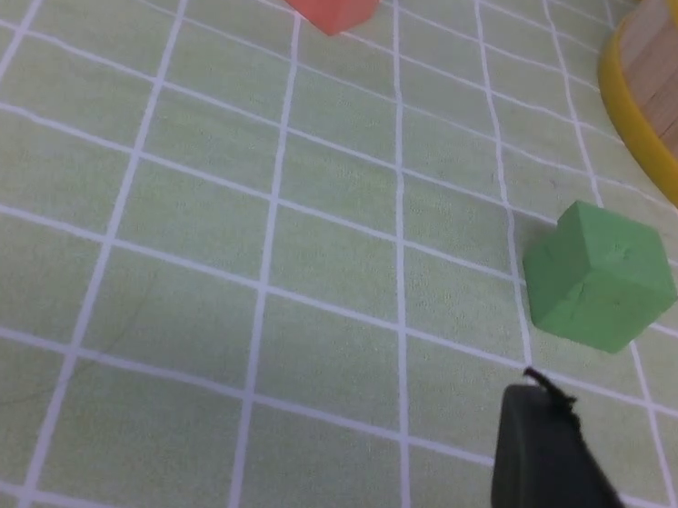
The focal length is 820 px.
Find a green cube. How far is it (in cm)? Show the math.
Pixel: (597, 277)
Opposite edges: (525, 251), (670, 307)
Span in the image = sqrt((670 - 525)^2 + (307 - 251)^2) = 155 px
Physical span: about 5.4 cm
Distance = focal length * physical span / span in the image = 820 * 5.4 / 155 = 28.6 cm
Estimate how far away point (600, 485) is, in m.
0.090
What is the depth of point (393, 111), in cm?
34.6
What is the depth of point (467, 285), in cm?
29.4
